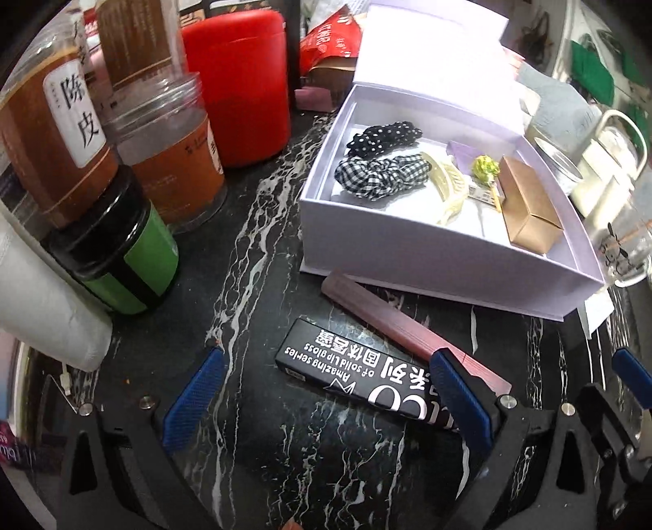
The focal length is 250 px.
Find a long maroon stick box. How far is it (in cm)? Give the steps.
Pixel: (391, 322)
Endpoints: (406, 352), (423, 325)
Span in the image = √((423 − 406)² + (352 − 325)²) = 32 px
Physical span ≈ 1.7 cm
Distance = focal length × physical span / span in the image = 250 × 1.7 / 32 = 13.3 cm
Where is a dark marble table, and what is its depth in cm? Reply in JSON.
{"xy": [253, 253], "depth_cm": 16.6}
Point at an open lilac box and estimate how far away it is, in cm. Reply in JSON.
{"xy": [408, 249], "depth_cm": 12.0}
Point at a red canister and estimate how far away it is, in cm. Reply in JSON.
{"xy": [241, 82], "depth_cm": 14.6}
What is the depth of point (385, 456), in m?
0.102
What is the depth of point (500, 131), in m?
0.209
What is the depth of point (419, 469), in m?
0.096
